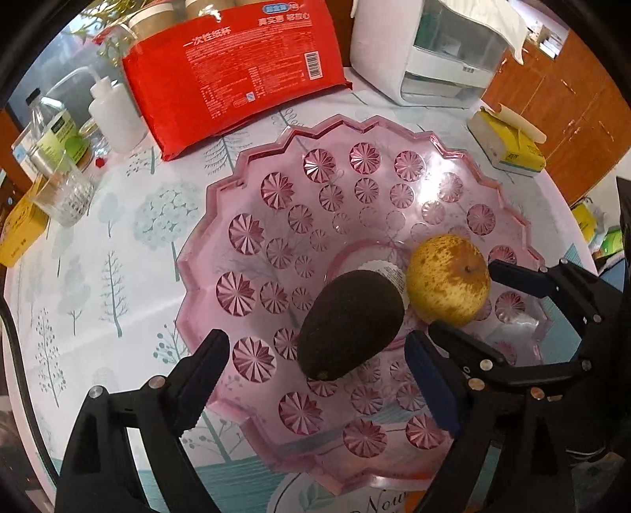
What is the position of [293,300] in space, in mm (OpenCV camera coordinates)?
(-15, 24, 180)

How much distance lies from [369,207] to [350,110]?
18.7cm

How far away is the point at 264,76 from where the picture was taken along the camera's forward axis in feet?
0.717

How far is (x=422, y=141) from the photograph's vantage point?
18.7 cm

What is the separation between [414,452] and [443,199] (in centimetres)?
21.0

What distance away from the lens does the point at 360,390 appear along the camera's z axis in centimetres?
15.2

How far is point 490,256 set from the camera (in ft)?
0.584

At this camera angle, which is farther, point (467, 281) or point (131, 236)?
point (131, 236)

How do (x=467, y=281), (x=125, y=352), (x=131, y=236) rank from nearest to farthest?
1. (x=467, y=281)
2. (x=125, y=352)
3. (x=131, y=236)

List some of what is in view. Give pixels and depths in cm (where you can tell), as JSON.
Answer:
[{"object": "squeeze bottle", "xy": [114, 114]}, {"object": "white appliance", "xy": [430, 51]}, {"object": "pink cut-glass bowl", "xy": [252, 205]}, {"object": "yellow speckled pear", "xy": [447, 278], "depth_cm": 14.2}, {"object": "yellow tissue box", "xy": [509, 146]}, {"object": "glass", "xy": [63, 197]}]

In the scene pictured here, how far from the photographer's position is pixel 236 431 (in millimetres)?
152

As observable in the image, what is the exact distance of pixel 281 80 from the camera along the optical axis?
233mm

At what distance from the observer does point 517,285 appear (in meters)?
0.133

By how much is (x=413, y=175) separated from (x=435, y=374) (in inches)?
7.25

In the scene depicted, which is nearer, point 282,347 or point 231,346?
point 231,346

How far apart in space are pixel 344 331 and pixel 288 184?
0.120 metres

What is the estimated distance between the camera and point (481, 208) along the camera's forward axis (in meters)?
0.183

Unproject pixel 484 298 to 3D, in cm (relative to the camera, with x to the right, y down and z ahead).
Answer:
(12.0, 2.2, 13.9)
